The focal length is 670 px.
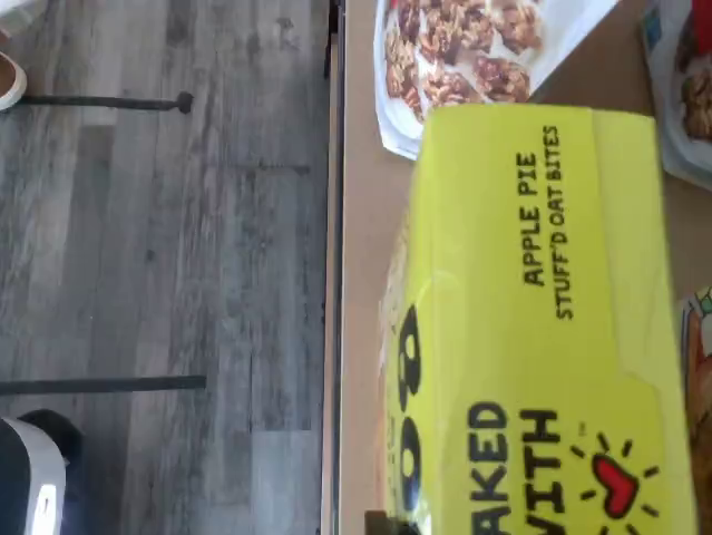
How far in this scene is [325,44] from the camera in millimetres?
1186

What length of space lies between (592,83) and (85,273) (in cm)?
87.6

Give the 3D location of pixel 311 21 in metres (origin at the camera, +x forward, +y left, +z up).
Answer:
(1.201, 0.078, 0.433)

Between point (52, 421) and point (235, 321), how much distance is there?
28.5 cm

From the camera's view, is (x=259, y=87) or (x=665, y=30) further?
(x=259, y=87)

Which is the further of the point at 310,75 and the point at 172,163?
the point at 310,75

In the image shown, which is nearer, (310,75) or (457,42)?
(457,42)

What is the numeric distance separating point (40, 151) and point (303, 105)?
1.398 ft

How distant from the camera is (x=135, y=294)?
1.016 m

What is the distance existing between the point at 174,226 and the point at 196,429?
31.5 cm

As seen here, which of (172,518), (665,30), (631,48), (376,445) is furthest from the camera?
(172,518)

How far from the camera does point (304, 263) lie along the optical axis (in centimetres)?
104.9

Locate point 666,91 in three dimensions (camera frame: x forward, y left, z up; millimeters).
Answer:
(305, -140, 79)

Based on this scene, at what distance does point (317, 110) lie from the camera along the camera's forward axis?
44.94 inches

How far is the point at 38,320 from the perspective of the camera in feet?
3.264

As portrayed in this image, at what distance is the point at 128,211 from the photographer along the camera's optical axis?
106.0 centimetres

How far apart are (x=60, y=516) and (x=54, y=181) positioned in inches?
22.67

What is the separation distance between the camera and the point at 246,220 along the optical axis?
42.02 inches

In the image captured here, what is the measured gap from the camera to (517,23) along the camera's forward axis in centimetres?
20.6

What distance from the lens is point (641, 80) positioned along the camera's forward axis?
0.327 m

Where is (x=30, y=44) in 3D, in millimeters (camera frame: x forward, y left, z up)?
(1153, 548, 376)

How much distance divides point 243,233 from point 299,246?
9.0cm

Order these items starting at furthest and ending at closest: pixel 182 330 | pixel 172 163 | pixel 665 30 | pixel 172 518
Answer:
pixel 172 163 > pixel 182 330 > pixel 172 518 > pixel 665 30
